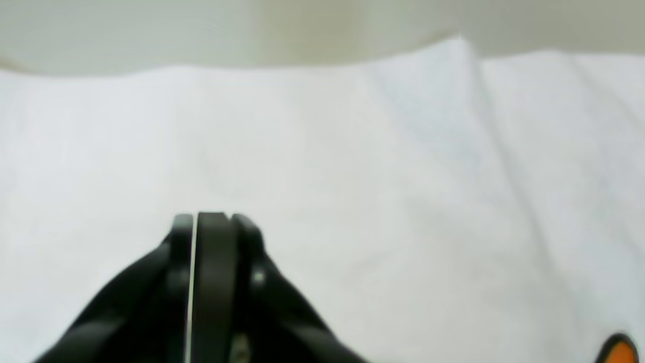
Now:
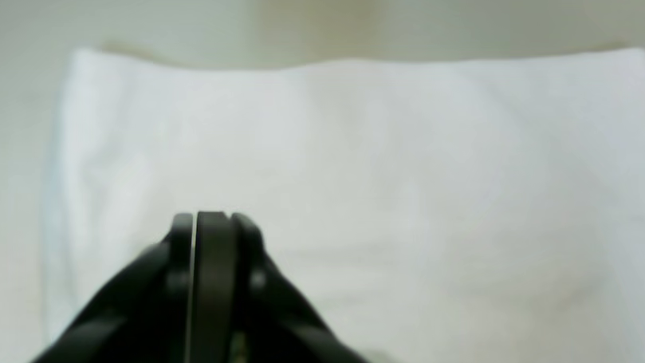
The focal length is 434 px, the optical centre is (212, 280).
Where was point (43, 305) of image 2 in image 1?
out of view
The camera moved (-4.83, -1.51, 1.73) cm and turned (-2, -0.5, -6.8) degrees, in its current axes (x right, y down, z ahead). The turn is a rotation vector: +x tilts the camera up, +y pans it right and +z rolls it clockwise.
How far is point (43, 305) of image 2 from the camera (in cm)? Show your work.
In image 1: out of view, so can't triangulate
Estimated depth ≈ 13.4 cm
